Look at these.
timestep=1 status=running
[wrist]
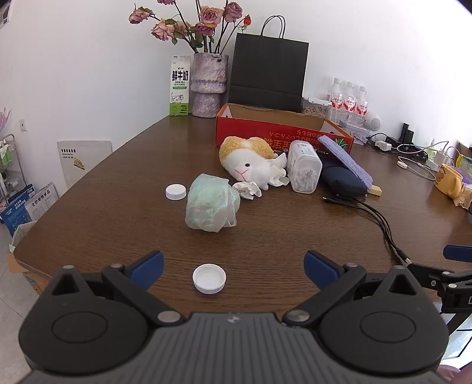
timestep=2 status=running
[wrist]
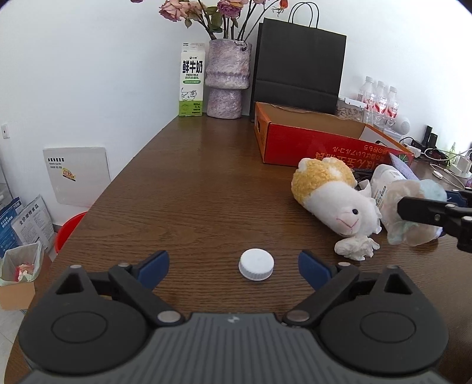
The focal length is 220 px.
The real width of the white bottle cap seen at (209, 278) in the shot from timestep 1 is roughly 3 centimeters.
